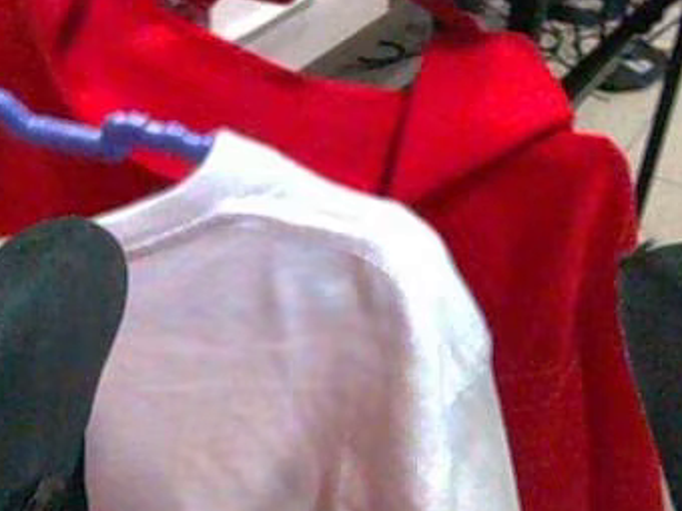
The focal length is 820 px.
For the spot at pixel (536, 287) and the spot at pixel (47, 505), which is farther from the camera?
The spot at pixel (536, 287)
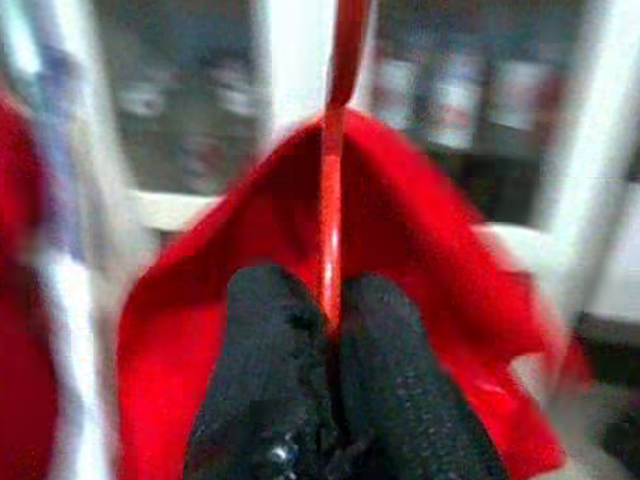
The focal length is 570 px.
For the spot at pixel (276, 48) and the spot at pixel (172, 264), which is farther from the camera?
The spot at pixel (276, 48)
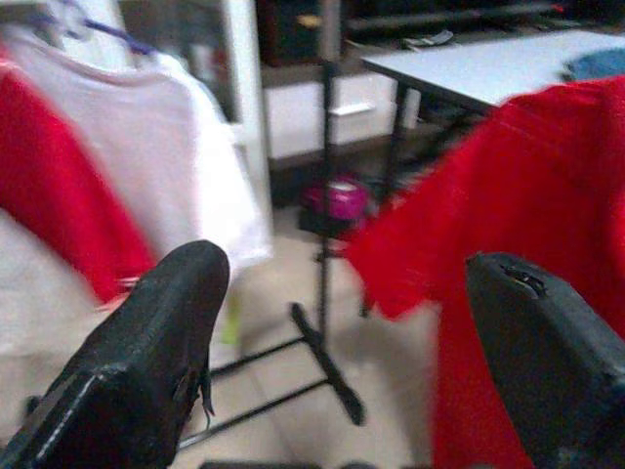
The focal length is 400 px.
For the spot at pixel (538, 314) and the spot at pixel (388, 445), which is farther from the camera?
The spot at pixel (388, 445)
